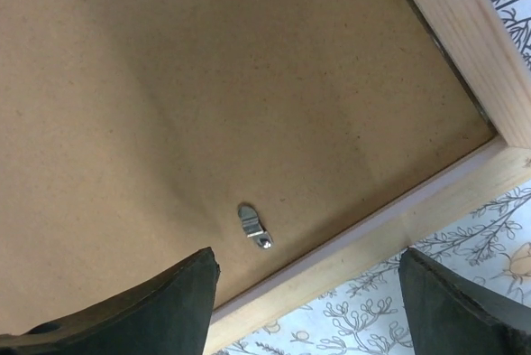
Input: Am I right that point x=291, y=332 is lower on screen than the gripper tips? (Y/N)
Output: Y.
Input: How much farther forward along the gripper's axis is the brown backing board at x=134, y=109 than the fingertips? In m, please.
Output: Approximately 0.037 m.
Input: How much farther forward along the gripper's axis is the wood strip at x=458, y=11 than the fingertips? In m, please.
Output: Approximately 0.040 m.
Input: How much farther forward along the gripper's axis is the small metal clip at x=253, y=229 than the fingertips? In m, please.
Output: Approximately 0.019 m.
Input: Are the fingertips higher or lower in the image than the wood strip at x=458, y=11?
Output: The fingertips are lower in the image.
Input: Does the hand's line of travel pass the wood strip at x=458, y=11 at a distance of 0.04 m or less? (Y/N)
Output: N
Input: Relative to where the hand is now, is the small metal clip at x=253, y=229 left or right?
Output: Hmm, left.
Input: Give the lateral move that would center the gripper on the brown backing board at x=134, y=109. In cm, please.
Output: Just about 6.3 cm to the left.
